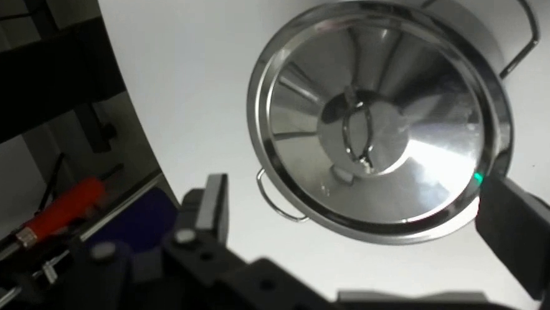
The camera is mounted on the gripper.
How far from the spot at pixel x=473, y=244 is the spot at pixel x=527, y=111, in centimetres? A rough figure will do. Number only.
8

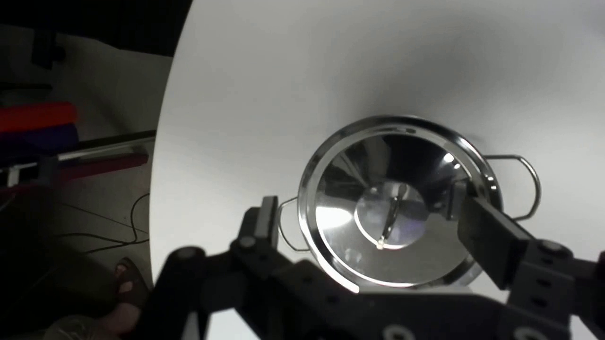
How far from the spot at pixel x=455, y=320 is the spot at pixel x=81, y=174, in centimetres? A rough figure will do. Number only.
121

